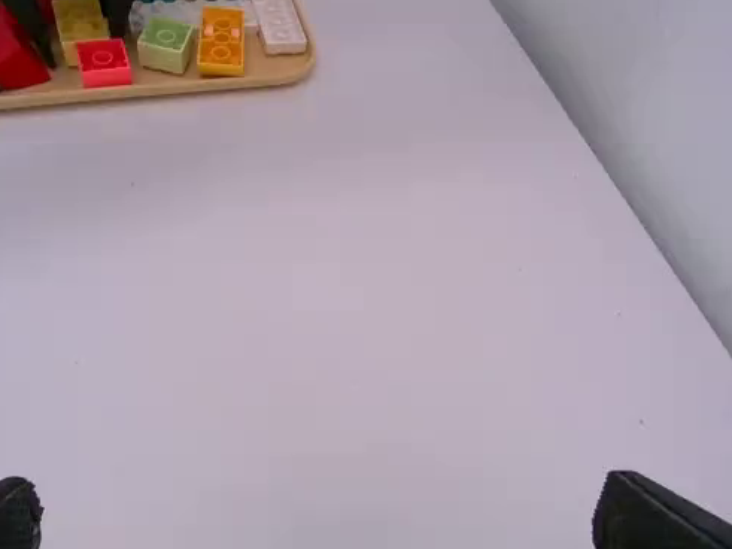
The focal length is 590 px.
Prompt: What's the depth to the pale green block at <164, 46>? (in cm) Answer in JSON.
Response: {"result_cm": 40.9}

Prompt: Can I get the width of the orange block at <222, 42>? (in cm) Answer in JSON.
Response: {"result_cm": 3.3}

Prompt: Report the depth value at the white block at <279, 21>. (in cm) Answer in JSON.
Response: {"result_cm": 45.6}

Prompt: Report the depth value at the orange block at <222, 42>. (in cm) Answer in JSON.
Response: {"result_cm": 41.8}

